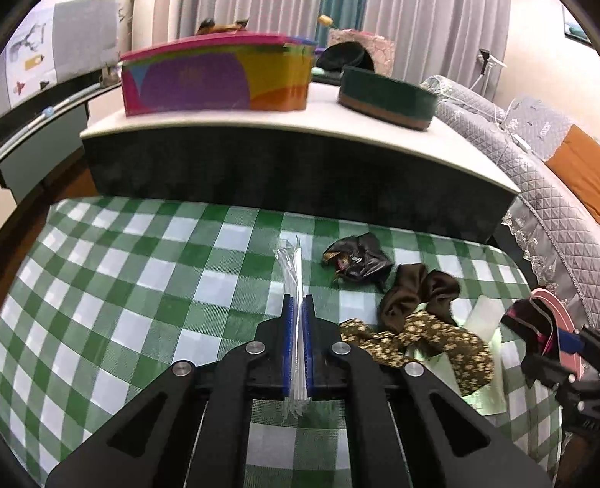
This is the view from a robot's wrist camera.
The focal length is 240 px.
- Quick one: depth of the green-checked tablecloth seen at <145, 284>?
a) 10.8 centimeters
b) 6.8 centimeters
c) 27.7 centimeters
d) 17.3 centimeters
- d
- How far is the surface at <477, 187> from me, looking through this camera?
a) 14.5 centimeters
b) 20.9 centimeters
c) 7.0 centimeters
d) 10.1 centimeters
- b
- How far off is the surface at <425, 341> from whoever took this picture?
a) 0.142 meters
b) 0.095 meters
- a
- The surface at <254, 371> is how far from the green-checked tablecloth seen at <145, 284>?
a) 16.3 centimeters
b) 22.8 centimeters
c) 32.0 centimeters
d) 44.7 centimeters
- a
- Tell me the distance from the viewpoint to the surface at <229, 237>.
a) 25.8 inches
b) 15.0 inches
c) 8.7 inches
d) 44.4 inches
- c
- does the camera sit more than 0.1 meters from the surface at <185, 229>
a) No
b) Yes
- b
